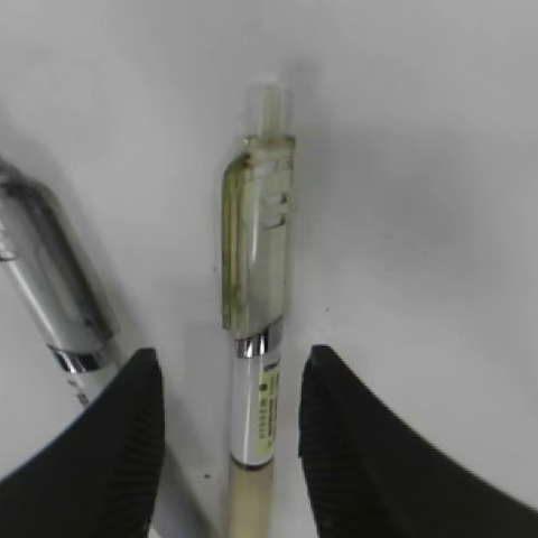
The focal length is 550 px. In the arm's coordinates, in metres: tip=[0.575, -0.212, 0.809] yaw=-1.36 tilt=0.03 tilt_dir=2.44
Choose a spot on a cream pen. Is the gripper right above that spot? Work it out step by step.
Cream pen: at (254, 337)
Spot straight below the gripper: (229, 331)
Gap right in the picture: about 0.006 m
Gap up in the picture: about -0.001 m
Picture right, in the arm's axes = (cos(yaw), sin(yaw)) = (cos(-1.36), sin(-1.36)) = (0.209, -0.978)
Picture up, in the arm's axes = (-sin(yaw), cos(yaw)) = (0.978, 0.209)
Move = gap right * picture right + gap up * picture up = 0.006 * (0.209, -0.978) + (-0.001) * (0.978, 0.209) = (0.000, -0.006) m
New position = tip + move = (0.575, -0.212) + (0.000, -0.006) = (0.575, -0.218) m
Distance to move = sqrt(0.000^2 + (-0.006)^2) = 0.006 m
Lined up (within 0.02 m)? 0.006 < 0.02, so yes
